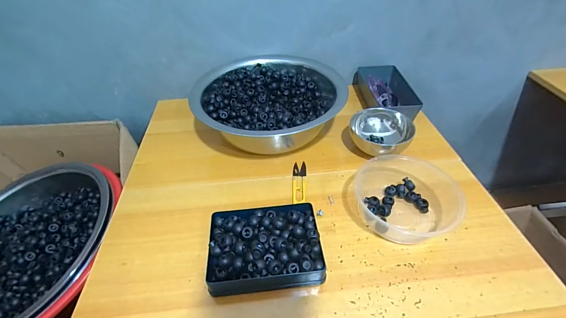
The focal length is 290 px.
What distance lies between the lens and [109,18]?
57.4cm

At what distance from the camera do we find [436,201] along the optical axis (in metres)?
0.456

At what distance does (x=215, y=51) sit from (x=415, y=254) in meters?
0.555

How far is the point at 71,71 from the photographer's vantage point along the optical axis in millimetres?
662

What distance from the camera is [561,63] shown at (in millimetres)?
748

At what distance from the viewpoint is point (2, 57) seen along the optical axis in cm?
64.8

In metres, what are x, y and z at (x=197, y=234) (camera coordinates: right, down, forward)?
(-0.124, 0.110, 0.423)

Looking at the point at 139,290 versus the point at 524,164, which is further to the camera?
the point at 524,164

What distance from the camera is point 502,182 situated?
3.517 ft

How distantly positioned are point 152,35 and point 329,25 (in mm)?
370

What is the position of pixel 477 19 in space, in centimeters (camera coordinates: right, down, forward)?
(42.7, -30.6, 64.0)

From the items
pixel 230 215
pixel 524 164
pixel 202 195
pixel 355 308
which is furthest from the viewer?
pixel 524 164

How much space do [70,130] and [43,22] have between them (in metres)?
0.225

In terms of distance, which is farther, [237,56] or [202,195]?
[237,56]

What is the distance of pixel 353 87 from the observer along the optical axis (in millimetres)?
711

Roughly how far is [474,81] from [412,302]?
643mm

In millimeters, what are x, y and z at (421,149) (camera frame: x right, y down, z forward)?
(259, -17, 547)

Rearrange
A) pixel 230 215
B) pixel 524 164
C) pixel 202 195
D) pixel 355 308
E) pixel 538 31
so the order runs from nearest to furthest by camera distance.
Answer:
pixel 355 308
pixel 230 215
pixel 202 195
pixel 538 31
pixel 524 164

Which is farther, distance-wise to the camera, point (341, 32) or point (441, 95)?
point (441, 95)

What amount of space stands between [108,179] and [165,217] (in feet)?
0.611

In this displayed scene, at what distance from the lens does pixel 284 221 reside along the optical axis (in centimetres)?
38.5

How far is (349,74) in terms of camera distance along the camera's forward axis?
0.709m

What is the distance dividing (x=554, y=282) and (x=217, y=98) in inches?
22.73
